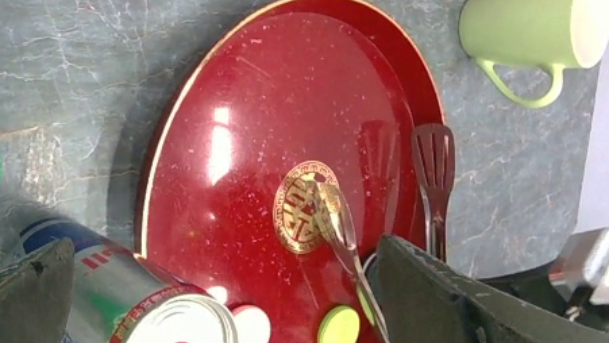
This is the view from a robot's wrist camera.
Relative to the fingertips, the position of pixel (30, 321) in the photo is lower.
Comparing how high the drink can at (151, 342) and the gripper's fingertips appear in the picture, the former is lower.
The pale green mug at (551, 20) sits 0.400 metres from the gripper's fingertips.
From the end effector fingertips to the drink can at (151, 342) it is 0.050 metres.
